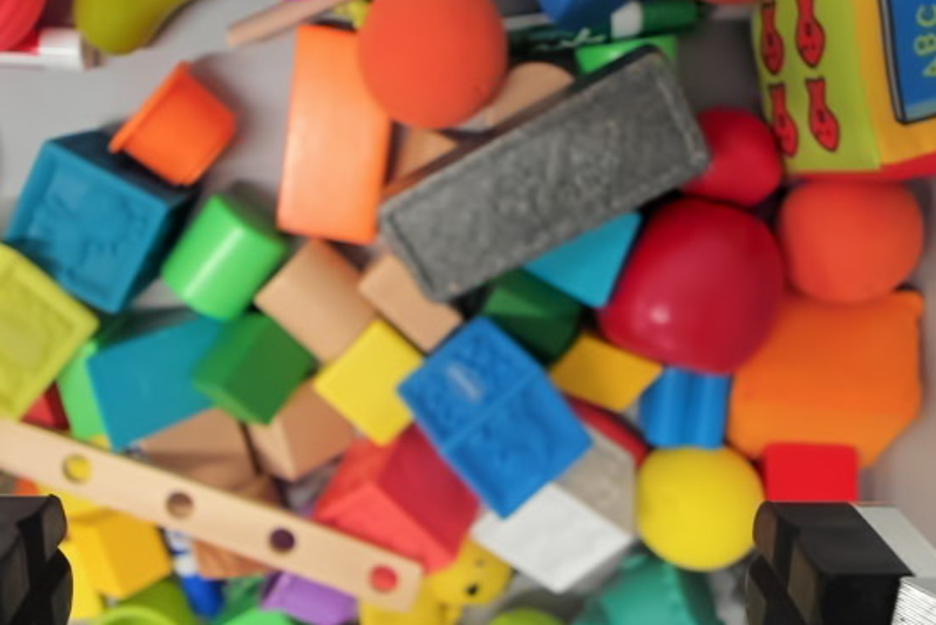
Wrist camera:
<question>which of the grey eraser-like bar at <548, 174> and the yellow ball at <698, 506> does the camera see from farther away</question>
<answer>That would be the yellow ball.</answer>
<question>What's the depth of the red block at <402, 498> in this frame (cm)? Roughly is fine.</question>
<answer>That's 38 cm.</answer>
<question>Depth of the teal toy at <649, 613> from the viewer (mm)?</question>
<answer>Roughly 424 mm.</answer>
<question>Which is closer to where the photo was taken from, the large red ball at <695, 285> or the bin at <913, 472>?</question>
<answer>It looks like the large red ball is nearer.</answer>
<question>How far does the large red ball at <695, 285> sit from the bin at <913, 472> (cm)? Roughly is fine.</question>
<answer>That's roughly 15 cm.</answer>
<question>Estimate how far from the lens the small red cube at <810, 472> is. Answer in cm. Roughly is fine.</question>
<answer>Close to 42 cm.</answer>
